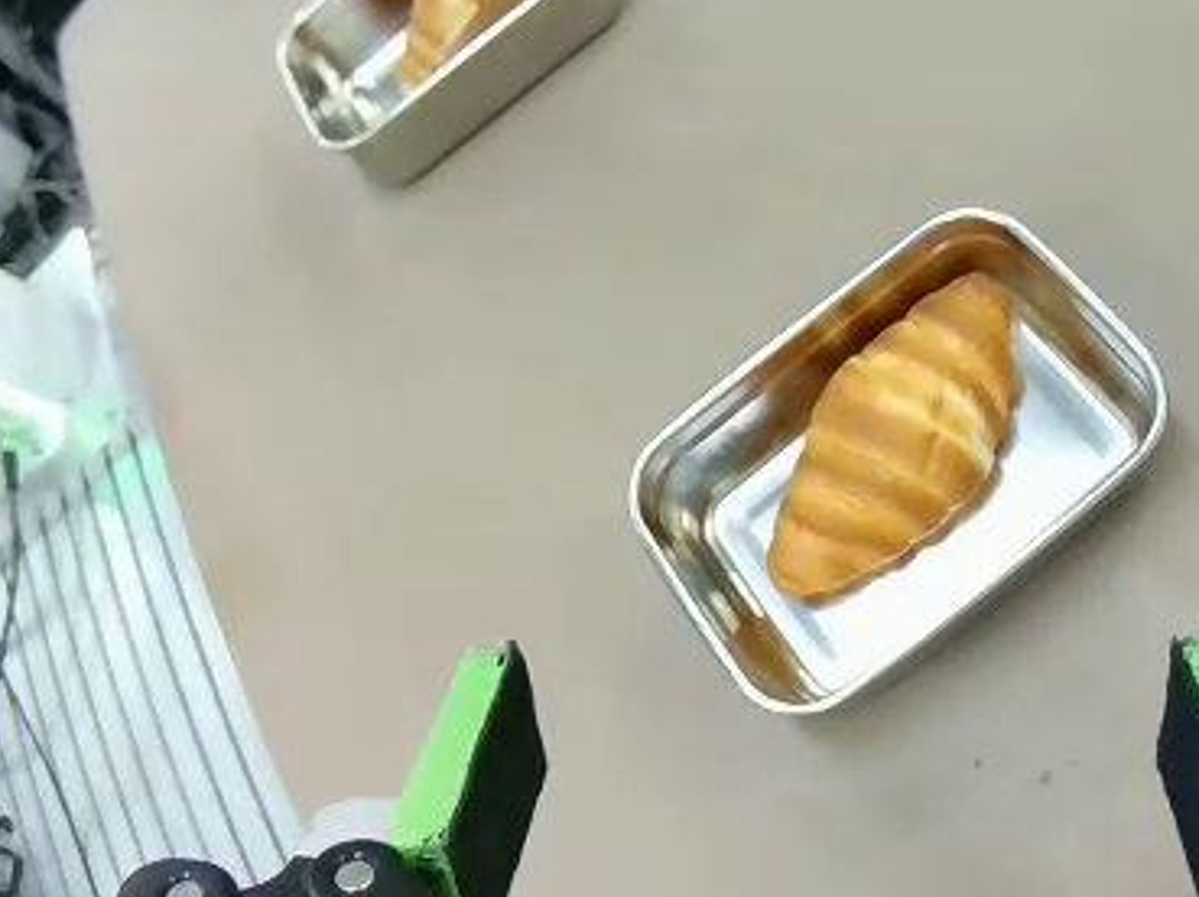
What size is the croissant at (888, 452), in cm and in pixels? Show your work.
Real size ≈ 13.1 cm
Edge pixels: (771, 570), (1010, 331)
Size in pixels = sqrt((1010 - 771)^2 + (570 - 331)^2) = 338 px
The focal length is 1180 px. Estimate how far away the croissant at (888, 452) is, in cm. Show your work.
Depth = focal length * real size / size in pixels = 1180 * 13.1 / 338 = 45.7 cm
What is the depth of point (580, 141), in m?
0.599
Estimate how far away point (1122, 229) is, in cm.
48.1
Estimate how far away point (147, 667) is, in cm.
71.6
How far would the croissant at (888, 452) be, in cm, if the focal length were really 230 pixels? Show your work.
Depth = focal length * real size / size in pixels = 230 * 13.1 / 338 = 8.9 cm
